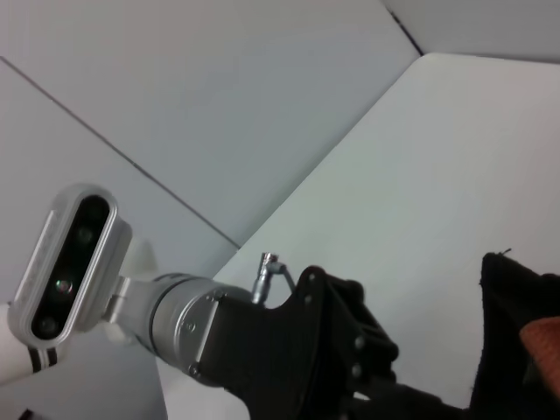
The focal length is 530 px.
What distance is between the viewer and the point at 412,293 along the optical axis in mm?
502

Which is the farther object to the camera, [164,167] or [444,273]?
[164,167]

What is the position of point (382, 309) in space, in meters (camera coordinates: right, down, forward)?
(0.094, 0.096, 0.517)

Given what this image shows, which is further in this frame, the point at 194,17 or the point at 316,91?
the point at 316,91

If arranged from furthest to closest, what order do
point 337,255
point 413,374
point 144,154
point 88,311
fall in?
point 144,154
point 337,255
point 413,374
point 88,311

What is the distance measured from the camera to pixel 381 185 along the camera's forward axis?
2.113 ft

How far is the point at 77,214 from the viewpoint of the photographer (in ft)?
0.968

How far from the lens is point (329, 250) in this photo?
635mm

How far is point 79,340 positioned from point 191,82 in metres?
0.414

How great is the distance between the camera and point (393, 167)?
651mm

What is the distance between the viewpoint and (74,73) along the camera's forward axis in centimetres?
64.7

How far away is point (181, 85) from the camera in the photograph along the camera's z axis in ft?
2.280

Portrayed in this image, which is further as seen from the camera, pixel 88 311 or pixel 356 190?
pixel 356 190

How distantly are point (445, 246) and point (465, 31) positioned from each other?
309 mm

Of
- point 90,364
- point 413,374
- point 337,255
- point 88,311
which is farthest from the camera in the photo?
point 90,364

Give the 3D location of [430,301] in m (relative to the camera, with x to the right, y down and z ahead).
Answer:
(0.130, 0.082, 0.481)

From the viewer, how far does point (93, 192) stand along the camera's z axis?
0.990ft

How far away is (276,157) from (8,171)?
0.351 meters

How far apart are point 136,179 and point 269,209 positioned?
203mm

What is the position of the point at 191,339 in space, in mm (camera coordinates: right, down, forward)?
(-51, 69, 287)

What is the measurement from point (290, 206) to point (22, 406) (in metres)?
0.504

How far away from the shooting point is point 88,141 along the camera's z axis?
26.92 inches

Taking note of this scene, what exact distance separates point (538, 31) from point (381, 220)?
25.9cm
